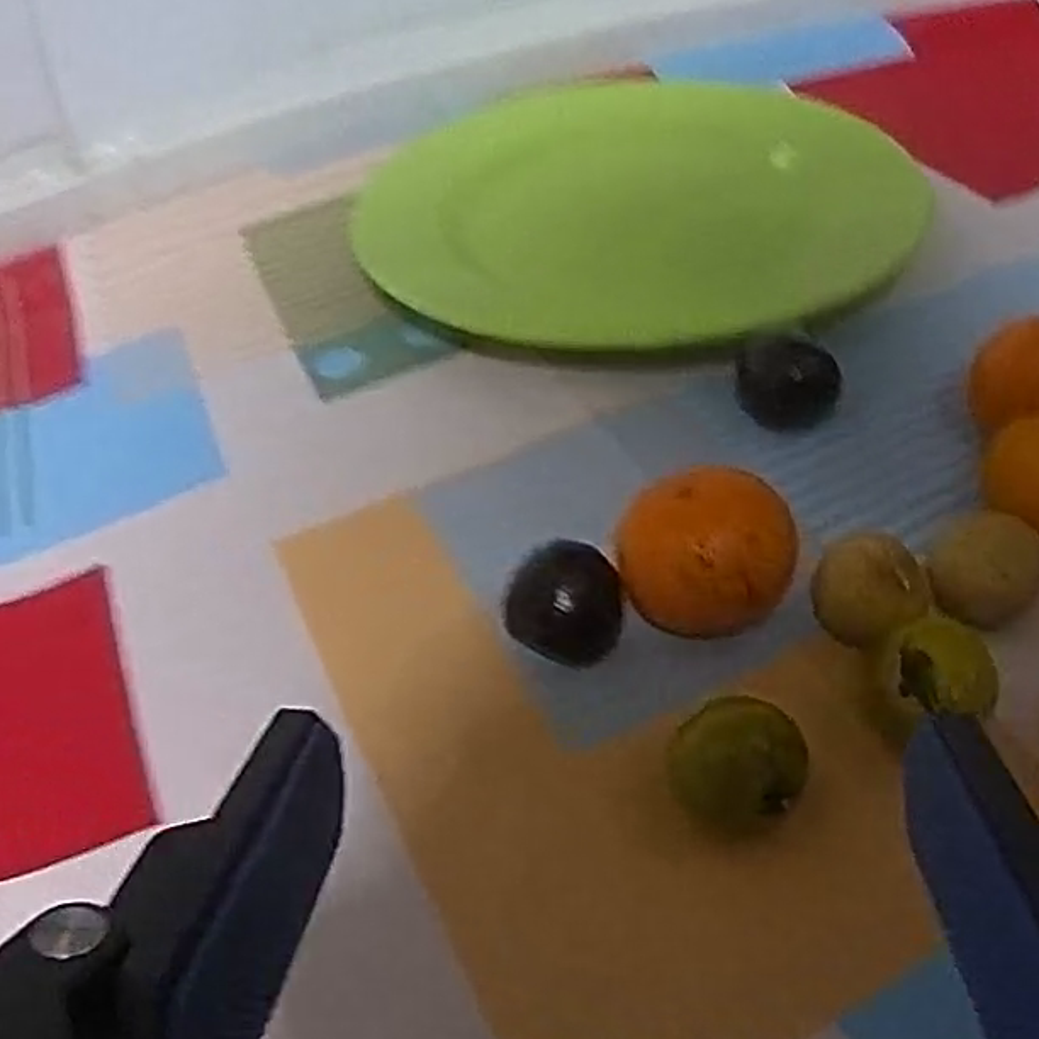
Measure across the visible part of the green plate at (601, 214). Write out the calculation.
Physical size ≈ 21.7 cm
Edges: (353, 216), (929, 216)
Size in pixels = 929 − 353 = 576 px
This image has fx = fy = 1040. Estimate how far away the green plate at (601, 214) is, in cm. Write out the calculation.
Depth = focal length × physical size / size in pixels = 1040 × 21.7 / 576 = 39.2 cm
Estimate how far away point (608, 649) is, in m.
0.240
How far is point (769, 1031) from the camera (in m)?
0.172
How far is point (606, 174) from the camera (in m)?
0.430
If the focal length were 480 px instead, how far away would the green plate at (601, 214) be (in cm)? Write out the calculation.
Depth = focal length × physical size / size in pixels = 480 × 21.7 / 576 = 18.1 cm
